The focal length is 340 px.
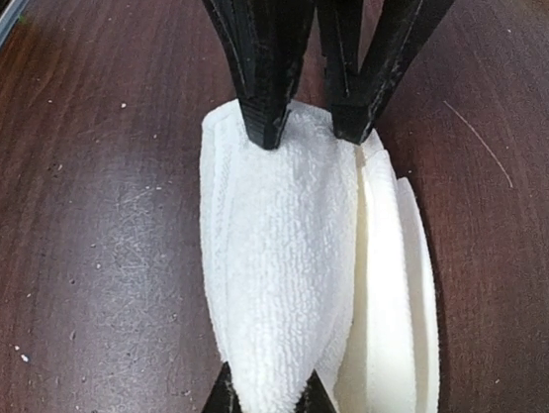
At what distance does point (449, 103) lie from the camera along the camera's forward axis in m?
0.15

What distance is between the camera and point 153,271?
0.13 metres

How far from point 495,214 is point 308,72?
113 millimetres

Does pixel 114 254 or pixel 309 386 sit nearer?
pixel 309 386

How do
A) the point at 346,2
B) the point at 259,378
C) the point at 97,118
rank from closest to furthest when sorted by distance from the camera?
the point at 259,378 < the point at 346,2 < the point at 97,118

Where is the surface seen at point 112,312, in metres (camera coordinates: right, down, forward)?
(-0.069, 0.046, 0.127)

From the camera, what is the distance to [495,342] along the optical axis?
111 millimetres

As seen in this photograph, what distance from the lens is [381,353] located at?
100 millimetres

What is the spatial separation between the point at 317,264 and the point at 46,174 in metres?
0.15

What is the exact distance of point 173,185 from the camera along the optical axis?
144 mm

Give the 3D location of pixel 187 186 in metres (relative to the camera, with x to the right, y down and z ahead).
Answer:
(-0.038, -0.009, 0.144)

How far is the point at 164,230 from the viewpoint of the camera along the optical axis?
13.8 centimetres

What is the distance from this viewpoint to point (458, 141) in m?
0.14

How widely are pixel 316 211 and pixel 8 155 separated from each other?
19.1 centimetres

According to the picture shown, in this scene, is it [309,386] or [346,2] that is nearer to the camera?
[309,386]

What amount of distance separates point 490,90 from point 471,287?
10.8 cm

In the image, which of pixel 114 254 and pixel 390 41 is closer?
pixel 390 41

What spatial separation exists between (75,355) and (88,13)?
9.28 inches

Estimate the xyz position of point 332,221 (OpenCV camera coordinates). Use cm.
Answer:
(1.8, 0.5, 10.1)

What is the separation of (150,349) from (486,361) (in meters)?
0.14

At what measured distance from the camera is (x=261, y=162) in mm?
97

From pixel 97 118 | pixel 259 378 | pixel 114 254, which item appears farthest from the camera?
pixel 97 118

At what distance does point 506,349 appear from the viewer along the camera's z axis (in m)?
0.11
